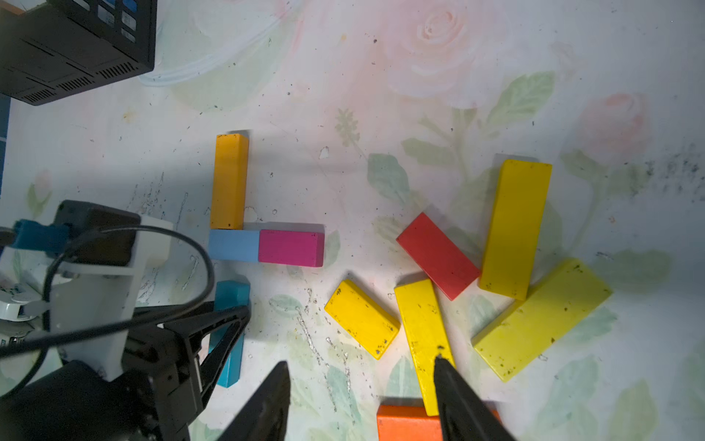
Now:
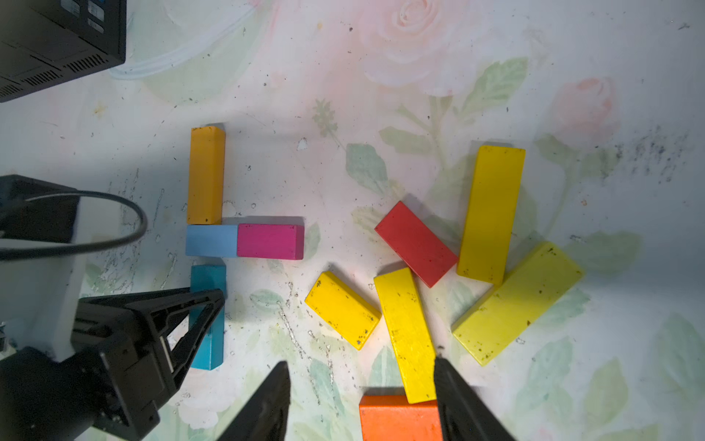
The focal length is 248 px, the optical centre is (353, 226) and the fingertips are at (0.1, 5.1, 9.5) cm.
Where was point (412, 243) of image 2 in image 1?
[433, 254]
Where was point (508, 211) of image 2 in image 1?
[533, 226]
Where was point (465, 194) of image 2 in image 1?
[488, 207]
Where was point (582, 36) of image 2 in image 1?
[611, 51]
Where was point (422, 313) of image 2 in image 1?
[442, 325]
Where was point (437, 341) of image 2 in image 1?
[457, 354]
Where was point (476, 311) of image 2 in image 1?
[499, 326]
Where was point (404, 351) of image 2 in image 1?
[424, 363]
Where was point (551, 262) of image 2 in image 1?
[578, 279]
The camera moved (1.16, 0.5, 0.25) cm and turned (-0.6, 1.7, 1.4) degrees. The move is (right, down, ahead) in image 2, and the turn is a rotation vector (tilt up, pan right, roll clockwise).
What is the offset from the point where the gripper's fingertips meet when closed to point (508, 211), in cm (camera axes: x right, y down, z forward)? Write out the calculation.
Same point in image 1: (533, 226)
Lens distortion: small
Corrected for the turn = (533, 226) rotated by (0.6, -1.7, -1.4) degrees = (522, 219)
Shift in x = 522 - 508 = 14 px
Pixels from centre = 522 - 353 = 169 px
Depth = (focal length * move right - pixels from centre * move ahead) / shift = (248 * 1.16 - 169 * 0.25) / 14 = (287.68 - 42.25) / 14 = 245.43 / 14 = 17.5 cm
Right of the camera = (x - centre x) * depth / focal length = (508 - 353) * 17.5 / 248 = 10.9 cm
Down from the camera = (y - centre y) * depth / focal length = (211 - 226) * 17.5 / 248 = -1.1 cm
Offset = (right, down, depth) - fingertips = (10.9, -1.1, 17.5) - (0.1, 5.1, 9.5) = (10.8, -6.2, 8.0) cm
Is that point where the fingertips would close? no
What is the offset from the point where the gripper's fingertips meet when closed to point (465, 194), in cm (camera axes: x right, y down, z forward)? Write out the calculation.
Same point in image 1: (488, 207)
Lens distortion: small
Corrected for the turn = (488, 207) rotated by (0.6, -1.7, -1.4) degrees = (478, 202)
Shift in x = 478 - 465 = 13 px
Pixels from centre = 478 - 353 = 125 px
Depth = (focal length * move right - pixels from centre * move ahead) / shift = (248 * 1.16 - 125 * 0.25) / 13 = (287.68 - 31.25) / 13 = 256.43 / 13 = 19.7 cm
Right of the camera ≈ 9.0 cm
Down from the camera ≈ -2.4 cm
Offset = (right, down, depth) - fingertips = (9.0, -2.4, 19.7) - (0.1, 5.1, 9.5) = (8.9, -7.5, 10.2) cm
Is that point where the fingertips would close? no
